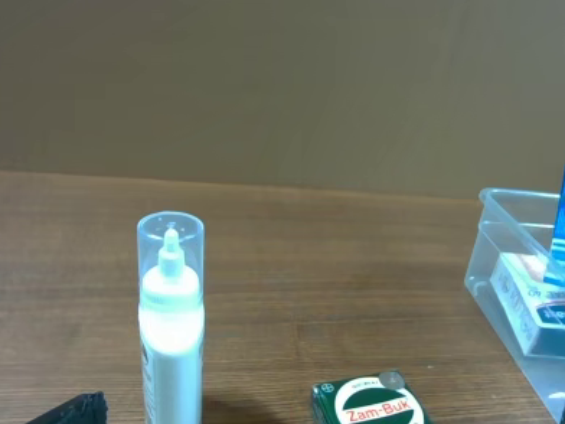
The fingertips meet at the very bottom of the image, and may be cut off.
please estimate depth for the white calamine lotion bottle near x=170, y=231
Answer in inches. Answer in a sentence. The depth is 8.0 inches.
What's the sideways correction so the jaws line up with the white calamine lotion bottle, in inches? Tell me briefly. About 2.8 inches left.
